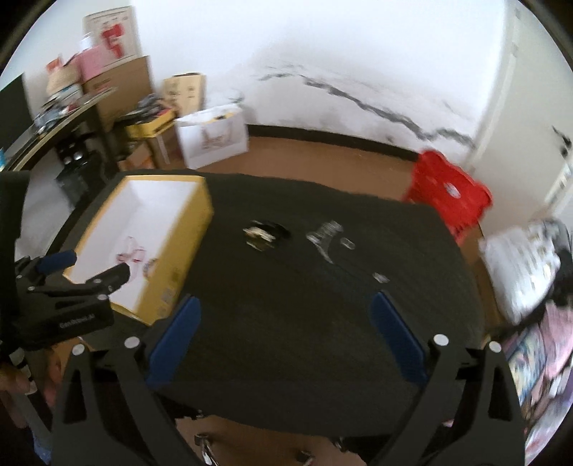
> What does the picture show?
A black-topped table with an open box and a few small items on it, seen between dark gripper parts, with boxes and other clutter around the room.
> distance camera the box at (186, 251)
0.41 meters
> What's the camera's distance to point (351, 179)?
1.35 meters
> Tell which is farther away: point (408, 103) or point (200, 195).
point (408, 103)
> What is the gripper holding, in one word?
Nothing
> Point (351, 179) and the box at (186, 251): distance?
1.19 meters
